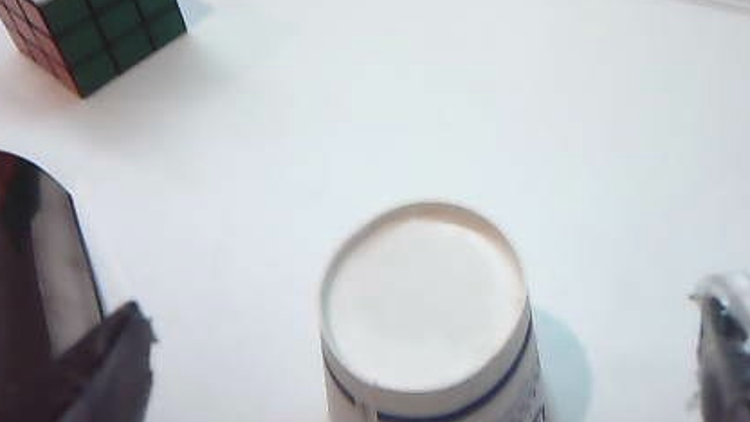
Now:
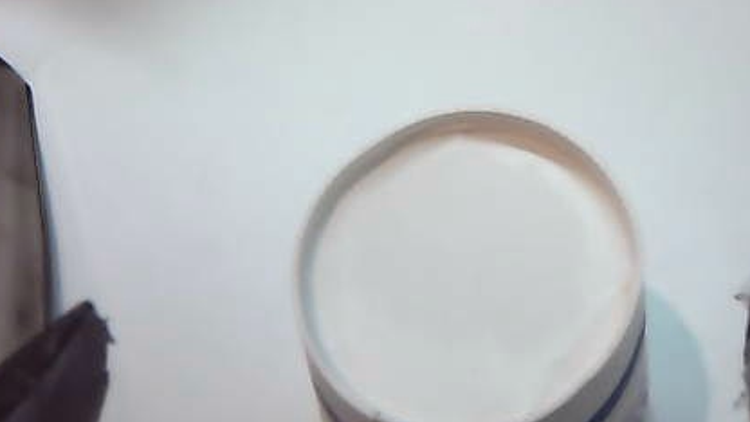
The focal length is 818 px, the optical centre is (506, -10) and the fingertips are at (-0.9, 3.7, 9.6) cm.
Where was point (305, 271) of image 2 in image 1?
[325, 305]
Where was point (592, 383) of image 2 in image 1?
[497, 359]
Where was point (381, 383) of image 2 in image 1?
[376, 365]
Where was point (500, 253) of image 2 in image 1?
[441, 287]
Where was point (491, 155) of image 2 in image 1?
[434, 229]
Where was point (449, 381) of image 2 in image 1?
[414, 361]
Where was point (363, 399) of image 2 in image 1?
[366, 375]
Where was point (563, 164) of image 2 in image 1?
[479, 232]
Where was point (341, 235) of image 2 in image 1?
[345, 282]
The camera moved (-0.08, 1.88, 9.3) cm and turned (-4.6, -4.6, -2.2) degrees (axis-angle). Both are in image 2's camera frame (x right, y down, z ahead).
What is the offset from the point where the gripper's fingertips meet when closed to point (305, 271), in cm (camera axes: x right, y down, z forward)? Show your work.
In image 1: (325, 305)
Lens distortion: small
With the camera's turn undone = (325, 305) rotated by (4.6, 4.6, 2.2) degrees = (387, 222)
Shift in x = 387 - 305 = 82 px
Pixels from centre = 387 - 506 = -119 px
Depth = (focal length * move right - pixels from centre * move ahead) / shift = (818 * (-0.08) - (-119) * 9.3) / 82 = (-65.44 - (-1106.7)) / 82 = 1041.26 / 82 = 12.7 cm
Right of the camera = (x - centre x) * depth / focal length = (305 - 506) * 12.7 / 818 = -3.1 cm
Down from the camera = (y - centre y) * depth / focal length = (271 - (-10)) * 12.7 / 818 = 4.4 cm
From the fingertips = (right, down, depth) - fingertips = (-3.1, 4.4, 12.7) - (-0.9, 3.7, 9.6) = (-2.2, 0.7, 3.1) cm
Would the fingertips close on that exact spot? no
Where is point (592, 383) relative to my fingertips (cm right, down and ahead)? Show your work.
In image 1: (497, 359)
Lens distortion: small
With the camera's turn undone = (497, 359) rotated by (4.6, 4.6, 2.2) degrees = (550, 284)
Shift in y = 284 - 383 = -99 px
Pixels from centre = 284 - (-10) = 294 px
Depth = (focal length * move down - pixels from centre * move ahead) / shift = (818 * 1.88 - 294 * 9.3) / (-99) = (1537.84 - 2734.2) / (-99) = -1196.36 / (-99) = 12.1 cm
Right of the camera = (x - centre x) * depth / focal length = (592 - 506) * 12.1 / 818 = 1.3 cm
Down from the camera = (y - centre y) * depth / focal length = (383 - (-10)) * 12.1 / 818 = 5.8 cm
From the fingertips = (right, down, depth) - fingertips = (1.3, 5.8, 12.1) - (-0.9, 3.7, 9.6) = (2.2, 2.1, 2.5) cm
Would the fingertips close on that exact spot? no
